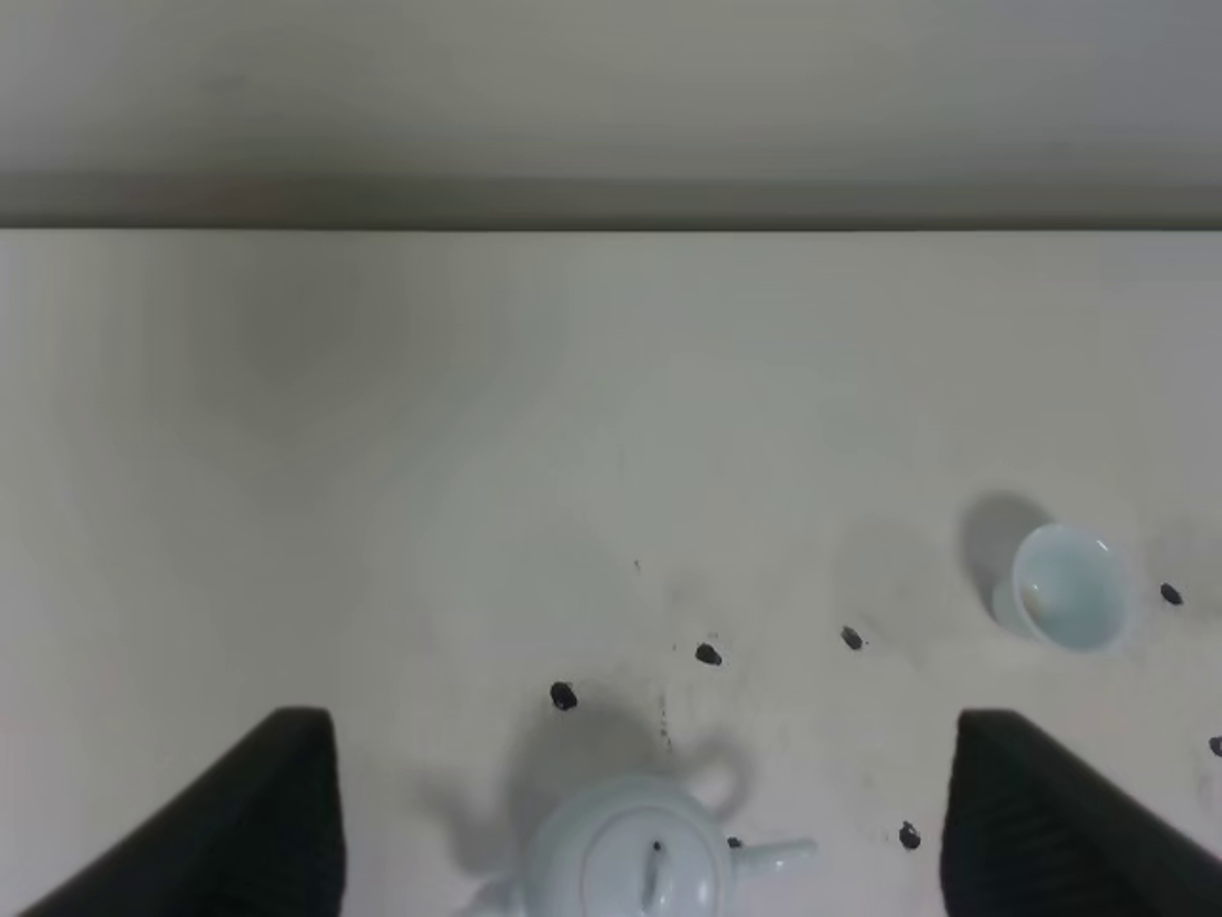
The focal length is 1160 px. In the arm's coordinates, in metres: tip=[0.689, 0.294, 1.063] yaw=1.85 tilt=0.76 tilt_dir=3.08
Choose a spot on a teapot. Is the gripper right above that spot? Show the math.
Teapot: at (631, 849)
Going straight down, the gripper lands at: (358, 809)
Offset right in the picture ≈ 0.080 m
Offset up in the picture ≈ -0.014 m
Picture right, in the arm's axes = (cos(yaw), sin(yaw)) = (cos(1.85), sin(1.85)) = (-0.276, 0.961)
Picture up, in the arm's axes = (-sin(yaw), cos(yaw)) = (-0.961, -0.276)
Move = offset right × picture right + offset up × picture up = 0.080 × (-0.276, 0.961) + (-0.014) × (-0.961, -0.276) = (-0.009, 0.081) m
Target = tip + move = (0.689, 0.294) + (-0.009, 0.081) = (0.680, 0.375) m
Distance to move = √((-0.009)² + 0.081²) = 0.081 m
Lined up (within 0.02 m)? 0.081 ≥ 0.02, so no
